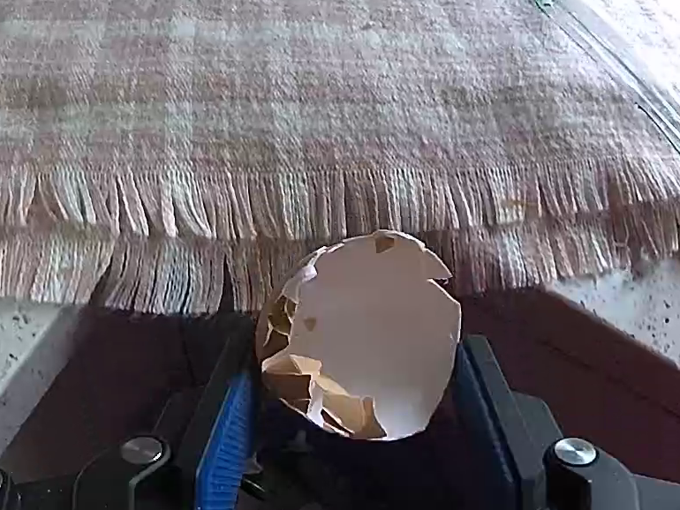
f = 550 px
<question>Tell me how far into the scene the plaid cloth sits, measured from the camera. Answer in inches. Answer in JSON.</question>
<answer>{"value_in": 9.0}</answer>
<question>Jaw opening for the broken eggshell in inches? Answer in JSON.</question>
<answer>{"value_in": 1.5}</answer>
<question>What's the z-distance of the package from the camera in inches? Answer in JSON.</question>
<answer>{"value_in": 9.5}</answer>
<question>Determine the distance from the package at pixel (660, 93) to the plaid cloth at pixel (262, 5). Answer in inches. Answer in JSON.</question>
<answer>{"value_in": 7.8}</answer>
